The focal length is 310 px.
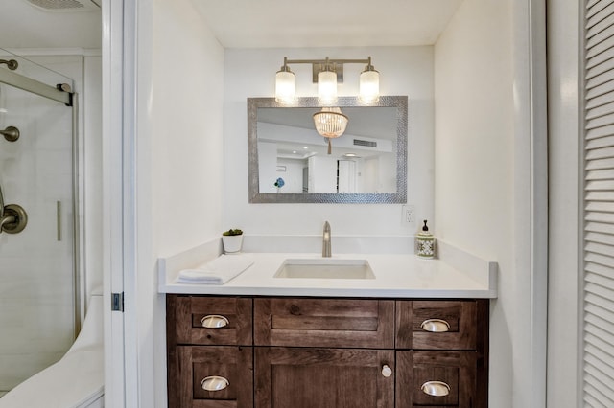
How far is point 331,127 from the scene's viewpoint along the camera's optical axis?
1.92 metres

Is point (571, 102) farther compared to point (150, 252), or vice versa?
point (150, 252)

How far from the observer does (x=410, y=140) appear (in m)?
1.93

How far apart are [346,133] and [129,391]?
165cm

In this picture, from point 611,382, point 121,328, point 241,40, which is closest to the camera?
point 611,382

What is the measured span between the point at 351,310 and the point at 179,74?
129 cm

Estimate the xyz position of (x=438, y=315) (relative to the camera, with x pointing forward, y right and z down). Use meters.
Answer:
(1.22, 0.52, 0.44)

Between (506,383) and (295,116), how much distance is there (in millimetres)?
1669

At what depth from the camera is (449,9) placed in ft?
5.10

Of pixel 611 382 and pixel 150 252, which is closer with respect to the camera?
pixel 611 382

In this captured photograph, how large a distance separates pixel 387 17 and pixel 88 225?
69.4 inches

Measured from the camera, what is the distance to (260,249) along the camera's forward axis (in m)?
1.96

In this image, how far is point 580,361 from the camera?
2.87 ft

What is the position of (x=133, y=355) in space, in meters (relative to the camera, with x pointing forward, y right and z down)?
(1.14, -0.64, 0.56)

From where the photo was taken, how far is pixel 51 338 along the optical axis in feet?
4.35

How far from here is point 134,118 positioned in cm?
115

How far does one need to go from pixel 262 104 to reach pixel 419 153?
103 centimetres

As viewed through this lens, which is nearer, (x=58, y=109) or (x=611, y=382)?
(x=611, y=382)

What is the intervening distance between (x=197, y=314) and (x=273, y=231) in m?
0.80

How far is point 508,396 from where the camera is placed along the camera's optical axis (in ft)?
3.62

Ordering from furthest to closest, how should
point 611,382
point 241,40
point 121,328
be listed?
point 241,40 > point 121,328 > point 611,382

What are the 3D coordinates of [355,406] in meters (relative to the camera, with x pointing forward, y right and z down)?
(1.24, 0.19, 0.81)

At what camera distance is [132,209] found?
3.78 feet
